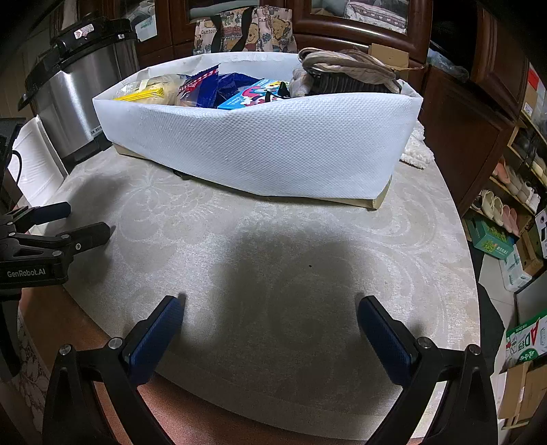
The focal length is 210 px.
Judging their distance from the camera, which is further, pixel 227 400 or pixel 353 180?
pixel 353 180

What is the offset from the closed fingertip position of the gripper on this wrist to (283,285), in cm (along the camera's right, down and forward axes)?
(0.6, -0.8, -0.8)

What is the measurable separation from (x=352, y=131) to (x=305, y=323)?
10.5 cm

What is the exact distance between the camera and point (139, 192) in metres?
0.175

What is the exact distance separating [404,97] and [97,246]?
0.245 metres

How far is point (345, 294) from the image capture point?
0.117 meters

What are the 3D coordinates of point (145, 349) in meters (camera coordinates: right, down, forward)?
(-0.049, 0.044, 0.064)

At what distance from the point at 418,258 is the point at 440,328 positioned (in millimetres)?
56

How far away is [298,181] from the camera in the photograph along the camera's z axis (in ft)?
0.402

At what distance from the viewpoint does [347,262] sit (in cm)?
13.0

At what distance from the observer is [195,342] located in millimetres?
101

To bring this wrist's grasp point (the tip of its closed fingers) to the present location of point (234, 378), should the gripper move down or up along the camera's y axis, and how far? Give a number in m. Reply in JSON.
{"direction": "down", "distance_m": 0.036}

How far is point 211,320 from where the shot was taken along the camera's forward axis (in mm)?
109

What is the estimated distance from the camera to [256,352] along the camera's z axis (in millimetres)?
99

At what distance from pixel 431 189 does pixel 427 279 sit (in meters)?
0.122

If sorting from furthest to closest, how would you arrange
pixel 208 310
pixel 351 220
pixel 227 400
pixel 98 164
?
1. pixel 98 164
2. pixel 351 220
3. pixel 208 310
4. pixel 227 400

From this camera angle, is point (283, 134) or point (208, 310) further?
point (208, 310)

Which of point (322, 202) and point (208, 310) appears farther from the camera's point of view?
point (322, 202)

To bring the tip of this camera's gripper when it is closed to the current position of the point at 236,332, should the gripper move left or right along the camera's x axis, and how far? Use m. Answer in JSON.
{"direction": "left", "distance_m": 0.019}

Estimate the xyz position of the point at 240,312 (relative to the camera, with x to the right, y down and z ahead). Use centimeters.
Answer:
(-1.6, 4.1, 11.2)

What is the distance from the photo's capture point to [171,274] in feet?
0.410

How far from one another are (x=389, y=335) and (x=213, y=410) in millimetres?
93

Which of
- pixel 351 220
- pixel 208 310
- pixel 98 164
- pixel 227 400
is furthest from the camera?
pixel 98 164

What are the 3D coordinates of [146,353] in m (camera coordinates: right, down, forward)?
(-0.049, 0.046, 0.064)

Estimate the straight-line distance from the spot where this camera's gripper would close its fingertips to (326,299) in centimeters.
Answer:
3.4

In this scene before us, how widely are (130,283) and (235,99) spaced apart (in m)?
0.168

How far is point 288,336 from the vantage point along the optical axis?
10.4 centimetres
